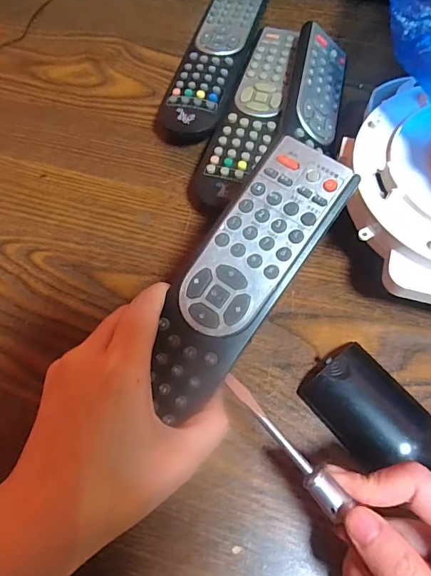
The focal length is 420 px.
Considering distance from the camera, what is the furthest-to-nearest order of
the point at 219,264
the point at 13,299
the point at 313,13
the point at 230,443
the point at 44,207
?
the point at 313,13 > the point at 44,207 > the point at 13,299 > the point at 230,443 > the point at 219,264

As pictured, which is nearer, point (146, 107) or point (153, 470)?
point (153, 470)

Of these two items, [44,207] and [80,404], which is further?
[44,207]

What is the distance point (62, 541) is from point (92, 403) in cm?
5.4

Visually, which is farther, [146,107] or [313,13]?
[313,13]

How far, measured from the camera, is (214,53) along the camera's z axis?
0.348 metres

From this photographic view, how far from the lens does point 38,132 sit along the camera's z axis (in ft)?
1.136

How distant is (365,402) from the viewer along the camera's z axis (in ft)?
0.804

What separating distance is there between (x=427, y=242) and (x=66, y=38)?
1.180ft

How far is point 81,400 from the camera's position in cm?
17.6

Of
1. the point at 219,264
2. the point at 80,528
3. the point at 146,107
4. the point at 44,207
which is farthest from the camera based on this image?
the point at 146,107

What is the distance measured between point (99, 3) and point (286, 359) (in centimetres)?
38.2

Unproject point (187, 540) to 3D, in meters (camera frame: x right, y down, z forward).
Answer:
(-0.015, 0.136, 0.229)

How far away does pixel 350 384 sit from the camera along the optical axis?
24.8 centimetres

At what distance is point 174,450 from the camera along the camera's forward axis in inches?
7.42

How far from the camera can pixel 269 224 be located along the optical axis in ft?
0.706

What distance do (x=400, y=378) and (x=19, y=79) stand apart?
1.274 ft

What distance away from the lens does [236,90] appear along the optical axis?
0.332 meters

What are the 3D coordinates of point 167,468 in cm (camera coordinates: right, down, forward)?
(-2.1, 7.9, 18.5)

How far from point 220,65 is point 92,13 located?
0.159m

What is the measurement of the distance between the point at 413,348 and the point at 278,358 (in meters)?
0.085

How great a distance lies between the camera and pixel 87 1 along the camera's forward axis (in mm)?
409

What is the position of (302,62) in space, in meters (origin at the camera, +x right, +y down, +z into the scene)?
(0.066, -0.170, 0.321)
